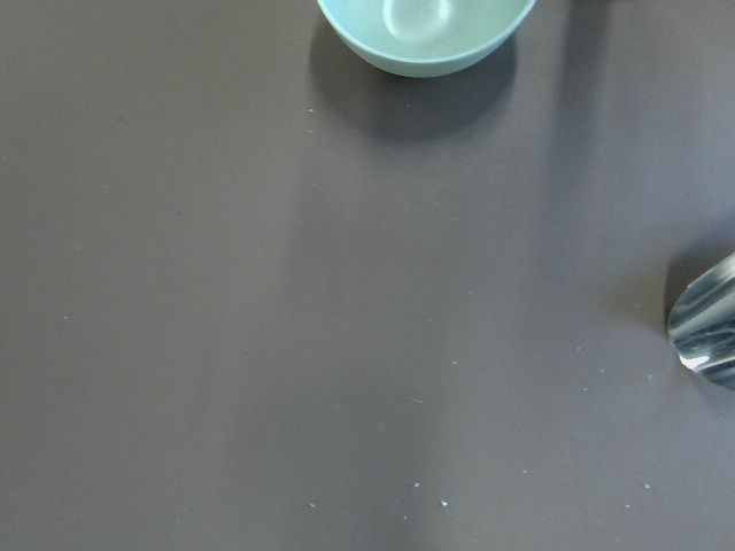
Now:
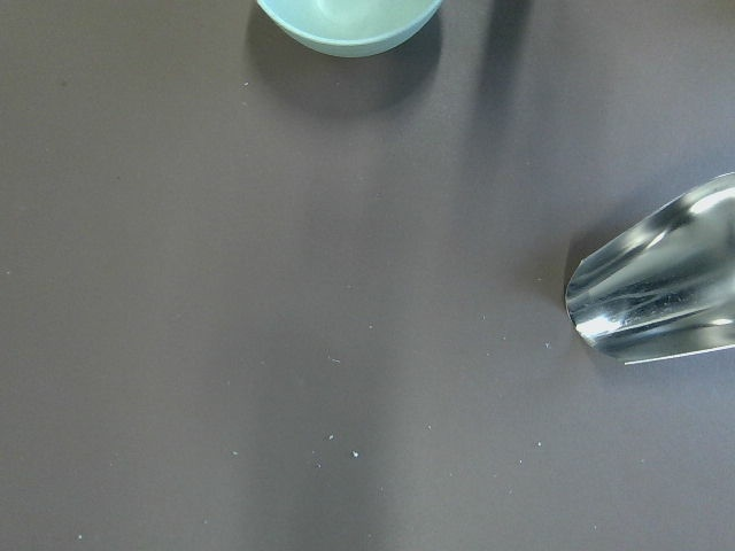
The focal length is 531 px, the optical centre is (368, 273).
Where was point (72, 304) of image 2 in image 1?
[133, 347]
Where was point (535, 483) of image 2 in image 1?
[646, 530]
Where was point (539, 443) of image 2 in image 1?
[647, 486]
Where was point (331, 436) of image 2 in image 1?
[417, 484]
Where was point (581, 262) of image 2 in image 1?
[683, 285]
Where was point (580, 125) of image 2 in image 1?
[671, 139]
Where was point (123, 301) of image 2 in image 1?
[187, 342]
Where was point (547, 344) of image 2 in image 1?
[649, 376]
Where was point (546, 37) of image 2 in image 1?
[628, 48]
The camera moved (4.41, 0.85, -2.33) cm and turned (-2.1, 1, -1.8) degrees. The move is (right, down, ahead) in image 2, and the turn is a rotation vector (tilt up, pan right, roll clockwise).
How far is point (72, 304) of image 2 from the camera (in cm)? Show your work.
Same point in image 1: (133, 347)
Lens distortion: small
Without the rotation = (133, 347) rotated by (2.1, -1, 1.8) degrees = (121, 320)
Shift in x = 121 − 72 = 49 px
Pixels from centre = 121 − 368 = -247 px
Depth = (focal length × move right − pixels from centre × move ahead) ÷ shift = (531 × 4.41 − (-247) × (-2.33)) ÷ 49 = (2341.71 − 575.51) ÷ 49 = 1766.2 ÷ 49 = 36.0 cm
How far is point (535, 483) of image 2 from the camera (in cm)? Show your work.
Same point in image 1: (646, 530)
Lens distortion: small
Without the rotation = (646, 530) rotated by (2.1, -1, 1.8) degrees = (622, 512)
Shift in x = 622 − 535 = 87 px
Pixels from centre = 622 − 368 = 254 px
Depth = (focal length × move right − pixels from centre × move ahead) ÷ shift = (531 × 4.41 − 254 × (-2.33)) ÷ 87 = (2341.71 − (-591.82)) ÷ 87 = 2933.53 ÷ 87 = 33.7 cm
